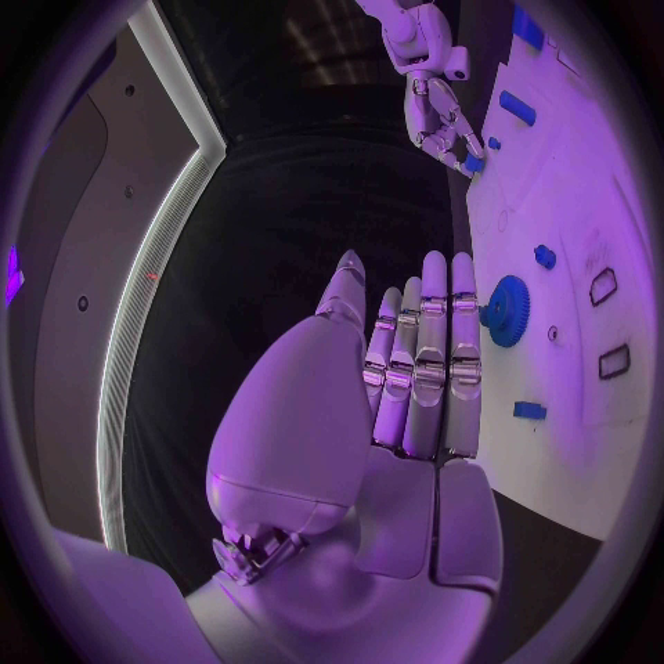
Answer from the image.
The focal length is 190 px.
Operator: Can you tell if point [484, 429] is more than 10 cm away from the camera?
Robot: Yes.
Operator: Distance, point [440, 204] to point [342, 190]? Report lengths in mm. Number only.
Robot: 430
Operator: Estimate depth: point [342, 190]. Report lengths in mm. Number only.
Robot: 736
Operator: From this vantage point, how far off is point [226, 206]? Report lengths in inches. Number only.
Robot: 33.3
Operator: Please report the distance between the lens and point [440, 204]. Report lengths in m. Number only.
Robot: 0.654
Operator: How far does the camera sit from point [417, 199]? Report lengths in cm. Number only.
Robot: 67.4
